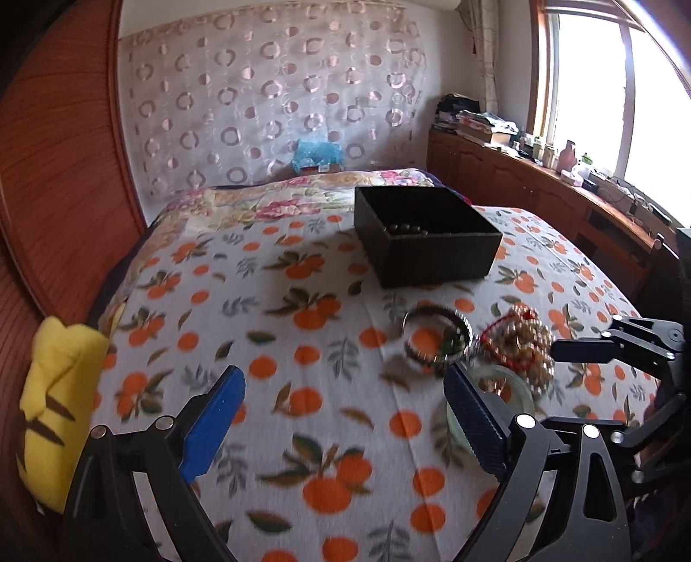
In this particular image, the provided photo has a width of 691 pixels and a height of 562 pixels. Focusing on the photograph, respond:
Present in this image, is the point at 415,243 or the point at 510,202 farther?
the point at 510,202

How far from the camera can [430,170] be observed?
6.810 feet

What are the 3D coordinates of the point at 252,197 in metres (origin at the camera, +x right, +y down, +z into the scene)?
(-0.445, -0.464, 1.162)

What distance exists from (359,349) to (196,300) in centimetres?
16.7

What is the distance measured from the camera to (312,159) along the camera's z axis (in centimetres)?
179.2

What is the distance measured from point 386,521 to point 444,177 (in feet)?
7.390

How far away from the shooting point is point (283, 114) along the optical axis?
1.575 m

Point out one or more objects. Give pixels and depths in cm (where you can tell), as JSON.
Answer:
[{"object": "yellow plush", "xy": [56, 389]}, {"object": "dark bracelet", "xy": [436, 333]}, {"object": "black open box", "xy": [426, 236], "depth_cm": 21.5}, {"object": "wooden wardrobe", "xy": [52, 173]}, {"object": "wooden cabinet", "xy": [540, 190], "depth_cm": 109.6}, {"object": "flowered bed cover", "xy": [268, 199], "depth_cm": 114.5}]

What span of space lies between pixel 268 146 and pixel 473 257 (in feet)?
6.355

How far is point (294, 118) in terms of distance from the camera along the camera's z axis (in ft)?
5.336

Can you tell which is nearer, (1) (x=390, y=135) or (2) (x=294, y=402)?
(2) (x=294, y=402)

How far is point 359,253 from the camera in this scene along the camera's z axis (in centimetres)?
29.3

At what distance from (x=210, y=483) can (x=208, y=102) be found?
2.087m

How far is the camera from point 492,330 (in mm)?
211

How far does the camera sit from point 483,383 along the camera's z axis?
6.77 inches

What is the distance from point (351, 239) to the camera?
0.315 meters

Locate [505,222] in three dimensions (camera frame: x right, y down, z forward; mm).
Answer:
(271, -121, 381)
